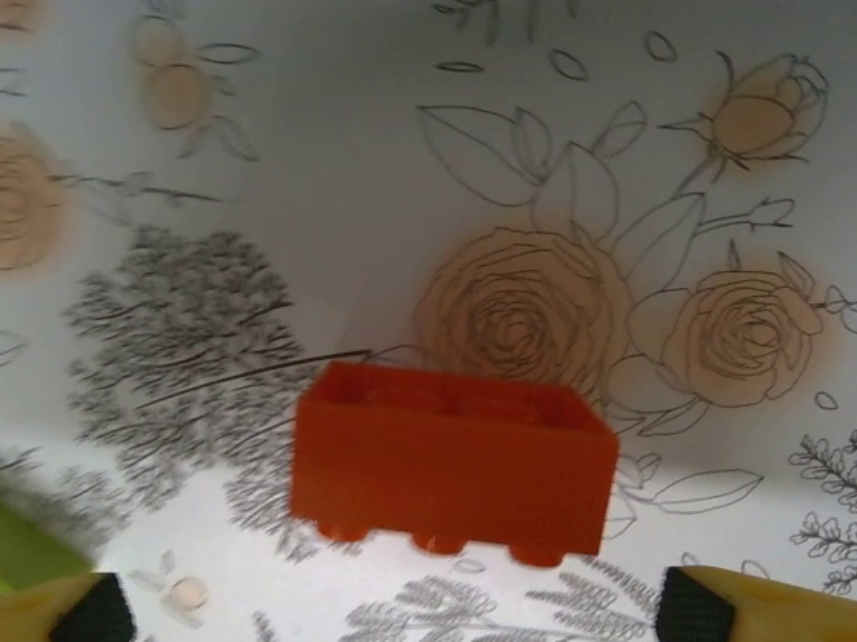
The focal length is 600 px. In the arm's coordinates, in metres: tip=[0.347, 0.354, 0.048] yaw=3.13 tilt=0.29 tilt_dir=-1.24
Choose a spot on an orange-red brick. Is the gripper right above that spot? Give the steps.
Orange-red brick: pixel (451, 459)
Spot straight below the gripper: (408, 517)
Offset right in the picture ≈ 0.009 m
Offset up in the picture ≈ 0.023 m
Picture right, in the arm's axes = (cos(yaw), sin(yaw)) = (cos(3.13), sin(3.13)) = (-1.000, 0.012)
Picture up, in the arm's axes = (-sin(yaw), cos(yaw)) = (-0.012, -1.000)
Move = offset right × picture right + offset up × picture up = 0.009 × (-1.000, 0.012) + 0.023 × (-0.012, -1.000) = (-0.009, -0.023) m
Target = tip + move = (0.347, 0.354) + (-0.009, -0.023) = (0.338, 0.331) m
Length of the move = √((-0.009)² + (-0.023)²) = 0.025 m
Lined up (within 0.02 m)? 0.025 ≥ 0.02, so no
